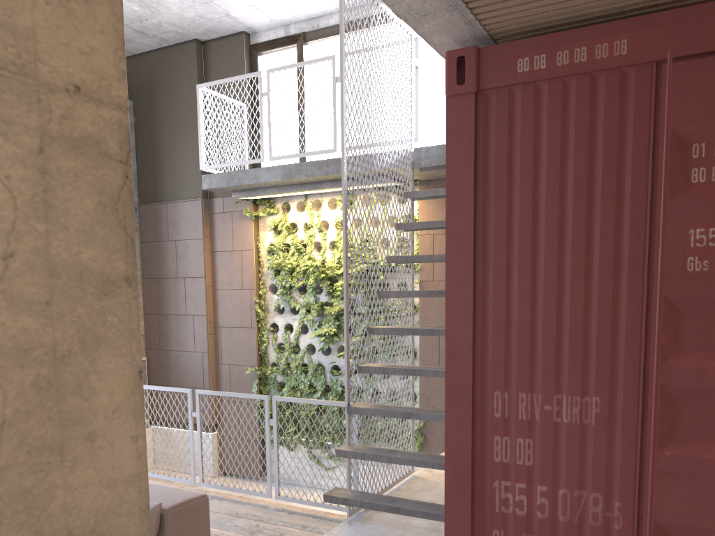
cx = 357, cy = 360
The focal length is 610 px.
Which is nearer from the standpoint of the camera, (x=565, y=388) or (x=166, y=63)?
(x=565, y=388)

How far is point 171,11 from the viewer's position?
23.1 feet

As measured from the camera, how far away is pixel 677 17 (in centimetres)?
280

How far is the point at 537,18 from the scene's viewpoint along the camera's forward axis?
120 inches

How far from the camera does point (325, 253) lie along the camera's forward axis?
751 cm

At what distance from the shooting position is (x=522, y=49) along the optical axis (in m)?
3.13

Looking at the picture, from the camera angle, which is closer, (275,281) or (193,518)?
(193,518)

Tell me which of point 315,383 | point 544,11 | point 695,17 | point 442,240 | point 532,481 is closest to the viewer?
point 695,17

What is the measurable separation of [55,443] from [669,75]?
2.88 metres

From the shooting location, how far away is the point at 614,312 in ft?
10.1

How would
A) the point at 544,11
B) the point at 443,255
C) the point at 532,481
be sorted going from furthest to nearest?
the point at 443,255, the point at 532,481, the point at 544,11

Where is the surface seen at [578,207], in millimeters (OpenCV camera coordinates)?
(1121, -775, 3107)

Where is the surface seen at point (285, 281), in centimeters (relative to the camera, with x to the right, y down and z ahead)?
(-91, -100, 779)

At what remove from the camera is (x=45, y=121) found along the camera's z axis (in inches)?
40.4

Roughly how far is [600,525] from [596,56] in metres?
2.36

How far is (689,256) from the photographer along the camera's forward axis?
2865mm

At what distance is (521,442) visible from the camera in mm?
3373

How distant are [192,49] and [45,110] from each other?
25.7ft

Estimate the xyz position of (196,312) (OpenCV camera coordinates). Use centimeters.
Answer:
(-217, -65, 824)

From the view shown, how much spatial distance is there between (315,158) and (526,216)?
4775 mm

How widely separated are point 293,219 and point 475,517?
16.9 feet

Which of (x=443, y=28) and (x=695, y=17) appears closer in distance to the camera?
(x=695, y=17)

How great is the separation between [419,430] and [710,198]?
4.55 metres
